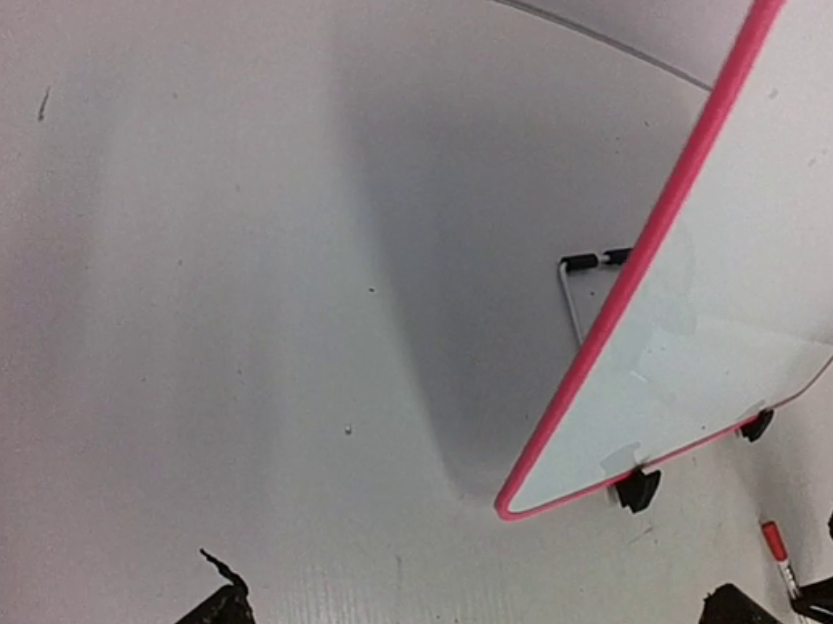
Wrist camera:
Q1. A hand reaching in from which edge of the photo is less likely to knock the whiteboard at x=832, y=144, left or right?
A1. Left.

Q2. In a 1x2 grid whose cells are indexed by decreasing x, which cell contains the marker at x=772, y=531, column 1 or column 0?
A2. Column 0.

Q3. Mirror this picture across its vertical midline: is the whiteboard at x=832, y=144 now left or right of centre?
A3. Left.

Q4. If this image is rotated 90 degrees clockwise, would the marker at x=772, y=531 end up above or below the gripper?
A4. Below.

